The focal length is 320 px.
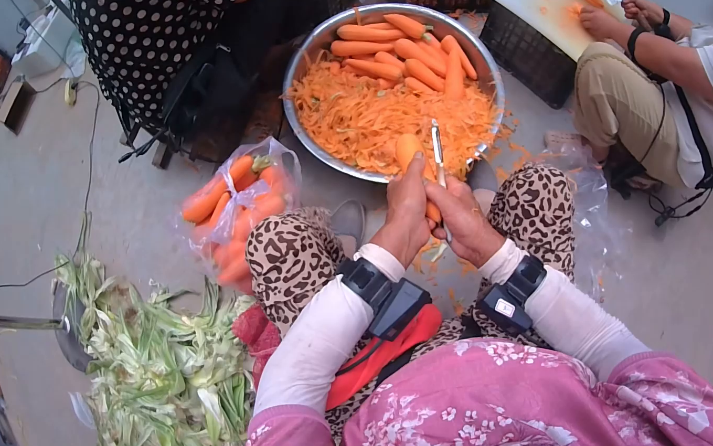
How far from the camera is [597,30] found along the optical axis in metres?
0.546

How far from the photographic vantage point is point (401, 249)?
36.2 cm

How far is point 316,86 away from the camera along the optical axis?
75.7 centimetres

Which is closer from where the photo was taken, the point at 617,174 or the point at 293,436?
the point at 293,436

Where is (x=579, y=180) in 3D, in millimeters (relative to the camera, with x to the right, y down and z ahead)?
(587, -102, 698)

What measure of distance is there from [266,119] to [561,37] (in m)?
0.843

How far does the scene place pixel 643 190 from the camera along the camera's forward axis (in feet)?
2.411

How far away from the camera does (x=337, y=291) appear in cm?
34.3

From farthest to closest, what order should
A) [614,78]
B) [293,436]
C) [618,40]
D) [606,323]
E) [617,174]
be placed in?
[617,174]
[618,40]
[614,78]
[606,323]
[293,436]

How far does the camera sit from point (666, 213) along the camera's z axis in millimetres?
621

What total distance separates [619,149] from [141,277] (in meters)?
1.499

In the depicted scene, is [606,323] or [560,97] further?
[560,97]

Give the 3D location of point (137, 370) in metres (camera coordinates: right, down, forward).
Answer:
(-0.598, 0.410, 0.658)

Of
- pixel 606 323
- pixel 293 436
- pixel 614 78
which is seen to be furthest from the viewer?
pixel 614 78

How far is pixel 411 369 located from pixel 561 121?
0.894 m

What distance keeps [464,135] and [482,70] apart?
23.7 centimetres

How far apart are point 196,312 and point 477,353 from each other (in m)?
0.737

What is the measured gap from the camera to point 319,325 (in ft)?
1.071

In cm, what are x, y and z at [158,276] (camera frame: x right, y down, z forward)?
(-57.9, 16.7, 80.8)

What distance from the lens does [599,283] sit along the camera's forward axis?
0.710 metres

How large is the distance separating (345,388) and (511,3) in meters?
0.934

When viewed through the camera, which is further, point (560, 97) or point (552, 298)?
point (560, 97)

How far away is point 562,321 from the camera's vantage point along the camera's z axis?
12.00 inches
